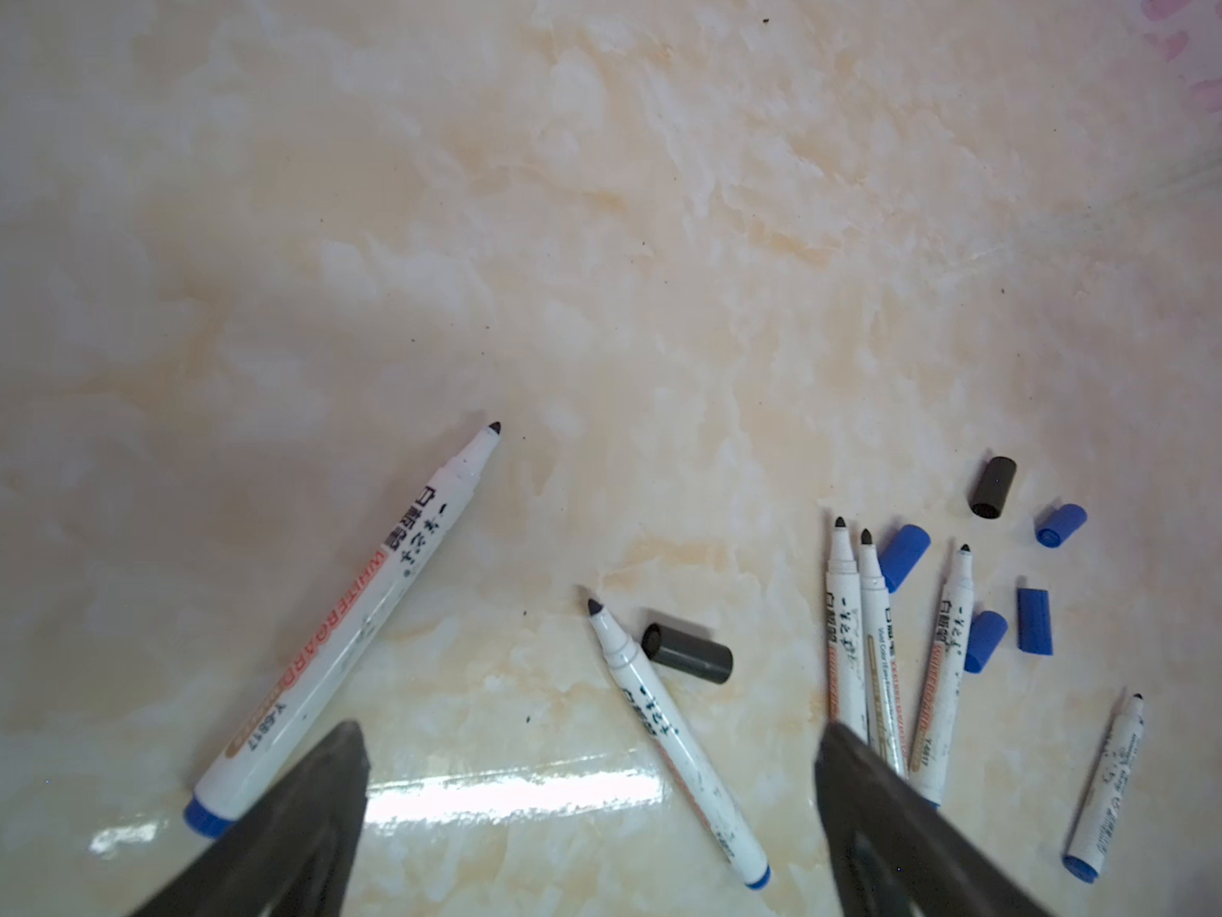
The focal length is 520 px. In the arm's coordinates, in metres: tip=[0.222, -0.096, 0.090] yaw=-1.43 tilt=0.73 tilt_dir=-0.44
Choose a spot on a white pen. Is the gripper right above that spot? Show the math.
White pen: at (235, 780)
Spot straight below the gripper: (465, 653)
Error right in the image ≈ -0.060 m
Error up in the image ≈ -0.020 m
Image right, in the arm's axes = (cos(yaw), sin(yaw)) = (cos(-1.43), sin(-1.43)) = (0.140, -0.990)
Image up, in the arm's axes = (-sin(yaw), cos(yaw)) = (0.990, 0.140)
Move = error right × image right + error up × image up = -0.060 × (0.140, -0.990) + (-0.020) × (0.990, 0.140) = (-0.028, 0.057) m
Target = tip + move = (0.222, -0.096) + (-0.028, 0.057) = (0.194, -0.039) m
Distance to move = √((-0.028)² + 0.057²) = 0.064 m
Lined up (within 0.02 m)? 0.064 ≥ 0.02, so no
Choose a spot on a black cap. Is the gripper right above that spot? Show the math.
Black cap: at (680, 651)
Spot straight below the gripper: (465, 653)
Error right in the image ≈ 0.075 m
Error up in the image ≈ -0.005 m
Image right, in the arm's axes = (cos(yaw), sin(yaw)) = (cos(-1.43), sin(-1.43)) = (0.140, -0.990)
Image up, in the arm's axes = (-sin(yaw), cos(yaw)) = (0.990, 0.140)
Move = error right × image right + error up × image up = 0.075 × (0.140, -0.990) + (-0.005) × (0.990, 0.140) = (0.006, -0.075) m
Target = tip + move = (0.222, -0.096) + (0.006, -0.075) = (0.228, -0.171) m
Distance to move = √(0.006² + (-0.075)²) = 0.075 m
Lined up (within 0.02 m)? 0.075 ≥ 0.02, so no
